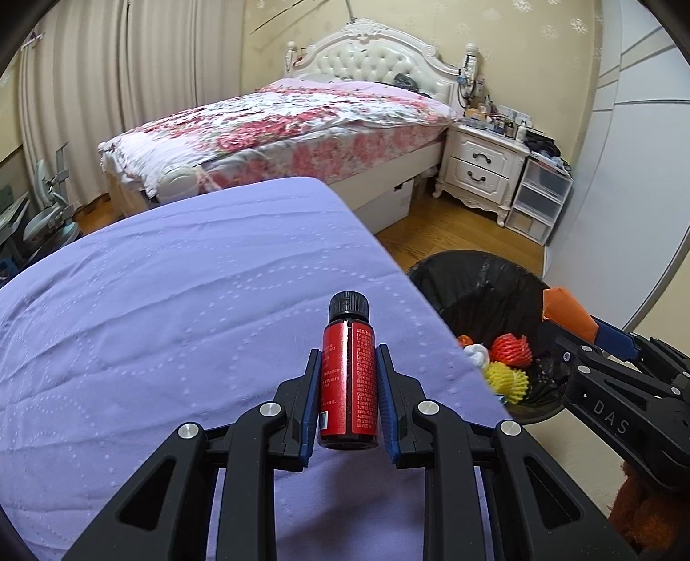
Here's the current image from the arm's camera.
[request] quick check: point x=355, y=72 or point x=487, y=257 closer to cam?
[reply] point x=487, y=257
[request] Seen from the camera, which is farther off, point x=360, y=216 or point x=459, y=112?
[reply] I think point x=459, y=112.
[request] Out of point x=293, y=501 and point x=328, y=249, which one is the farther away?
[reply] Point x=328, y=249 is deeper.
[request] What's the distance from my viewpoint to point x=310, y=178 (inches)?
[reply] Close to 15 inches.
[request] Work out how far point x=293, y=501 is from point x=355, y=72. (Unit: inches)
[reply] Looks like 100 inches.
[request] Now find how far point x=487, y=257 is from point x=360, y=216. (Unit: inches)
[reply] Just about 34 inches.
